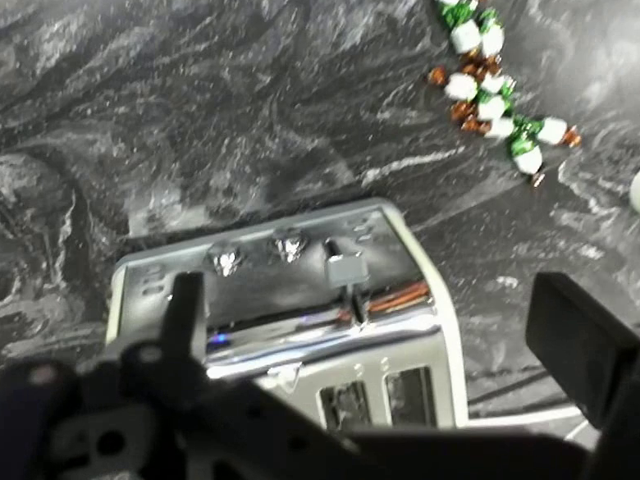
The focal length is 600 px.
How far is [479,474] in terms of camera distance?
90 millimetres

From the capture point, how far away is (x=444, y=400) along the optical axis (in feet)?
1.572

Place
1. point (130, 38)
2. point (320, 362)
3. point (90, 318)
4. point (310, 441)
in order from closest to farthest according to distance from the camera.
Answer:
point (310, 441), point (320, 362), point (130, 38), point (90, 318)

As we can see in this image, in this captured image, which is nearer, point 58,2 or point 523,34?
point 58,2

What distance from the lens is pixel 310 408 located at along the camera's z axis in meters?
0.450

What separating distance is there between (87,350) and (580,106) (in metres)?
0.548

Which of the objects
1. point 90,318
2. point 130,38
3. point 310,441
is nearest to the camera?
point 310,441

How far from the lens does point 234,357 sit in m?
0.427

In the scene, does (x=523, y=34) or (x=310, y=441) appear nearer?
(x=310, y=441)

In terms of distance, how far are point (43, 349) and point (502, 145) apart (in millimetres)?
503

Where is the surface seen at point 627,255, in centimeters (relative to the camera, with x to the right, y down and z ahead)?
(33.9, 1.7, 71.5)

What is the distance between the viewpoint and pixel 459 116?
60.1 centimetres

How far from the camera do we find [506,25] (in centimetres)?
57.5

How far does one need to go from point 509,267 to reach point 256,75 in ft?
1.156

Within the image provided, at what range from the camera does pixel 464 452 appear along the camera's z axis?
9.5 centimetres

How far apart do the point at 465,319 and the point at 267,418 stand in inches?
25.49

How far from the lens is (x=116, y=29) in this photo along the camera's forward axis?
19.84 inches

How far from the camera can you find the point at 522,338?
737 millimetres

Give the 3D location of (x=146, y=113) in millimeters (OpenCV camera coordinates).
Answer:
(-161, -118, 543)

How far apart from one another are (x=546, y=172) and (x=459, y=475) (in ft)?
1.988

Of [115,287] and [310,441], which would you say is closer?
[310,441]

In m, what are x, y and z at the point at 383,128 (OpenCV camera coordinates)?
(0.060, -0.108, 0.590)

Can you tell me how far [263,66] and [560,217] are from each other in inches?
14.10
